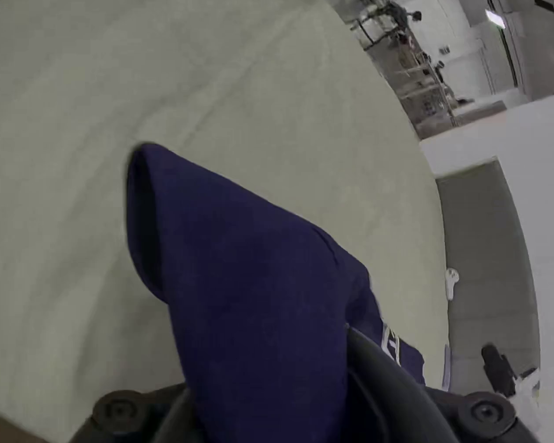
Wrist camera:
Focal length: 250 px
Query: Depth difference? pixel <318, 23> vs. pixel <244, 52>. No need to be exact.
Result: 22 cm
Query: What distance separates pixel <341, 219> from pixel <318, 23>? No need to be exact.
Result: 54 cm
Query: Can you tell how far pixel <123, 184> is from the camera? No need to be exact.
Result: 17 cm
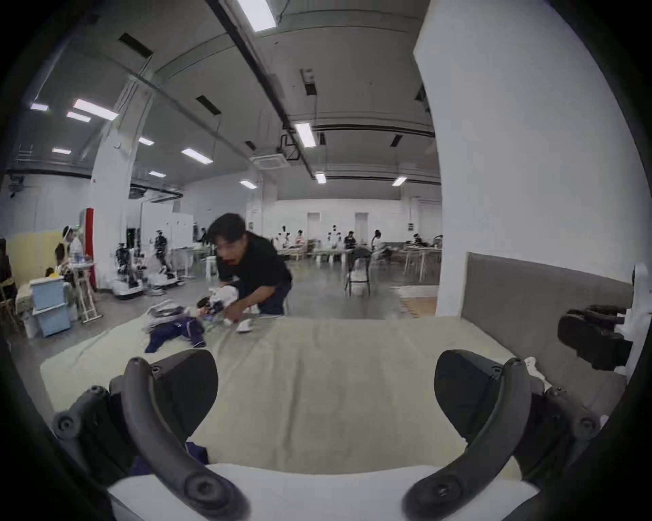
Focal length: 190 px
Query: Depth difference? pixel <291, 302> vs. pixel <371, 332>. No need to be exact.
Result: 206 cm
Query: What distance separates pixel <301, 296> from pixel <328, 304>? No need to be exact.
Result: 63 cm
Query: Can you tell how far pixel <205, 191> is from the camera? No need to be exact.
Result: 785 cm
